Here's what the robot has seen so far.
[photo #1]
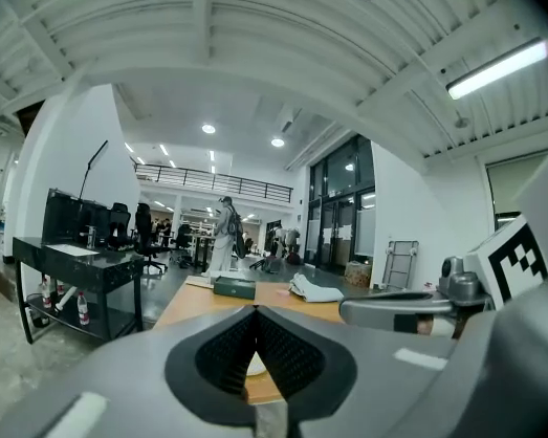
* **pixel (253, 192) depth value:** 7.13 m
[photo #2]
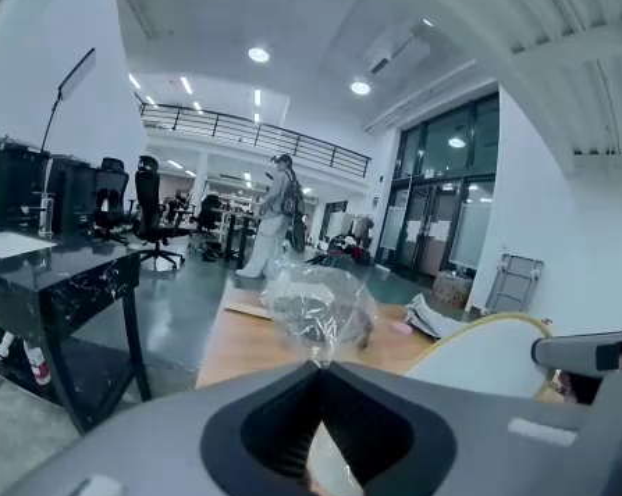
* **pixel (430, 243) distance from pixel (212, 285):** 4.32 m
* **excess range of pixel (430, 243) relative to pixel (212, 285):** 2.29 m
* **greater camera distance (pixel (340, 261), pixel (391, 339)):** pixel (340, 261)
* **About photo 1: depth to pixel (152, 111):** 4.44 m
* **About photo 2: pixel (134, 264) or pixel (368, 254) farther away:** pixel (368, 254)
